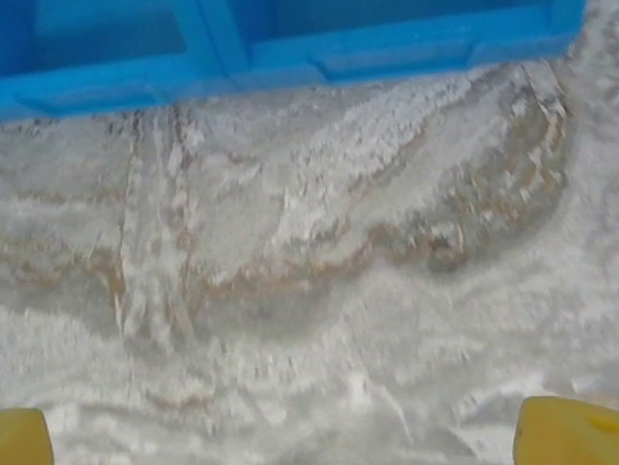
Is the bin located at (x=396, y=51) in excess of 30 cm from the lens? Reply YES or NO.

NO

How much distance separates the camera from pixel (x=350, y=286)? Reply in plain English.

Pixel (x=350, y=286) appears at a camera distance of 31.1 cm.

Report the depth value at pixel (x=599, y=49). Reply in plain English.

Pixel (x=599, y=49) sits 29.4 cm from the camera.

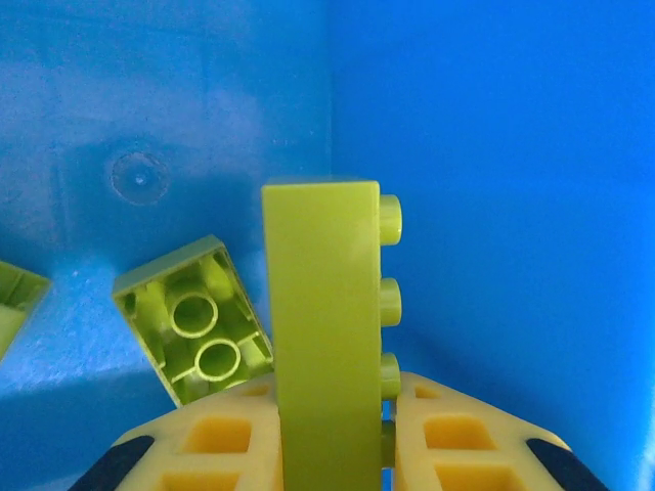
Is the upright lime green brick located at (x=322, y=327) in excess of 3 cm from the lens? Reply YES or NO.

YES

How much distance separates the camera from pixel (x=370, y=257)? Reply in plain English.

Pixel (x=370, y=257) appears at a camera distance of 6.7 cm.

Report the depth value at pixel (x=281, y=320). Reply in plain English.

Pixel (x=281, y=320) sits 6.8 cm from the camera.

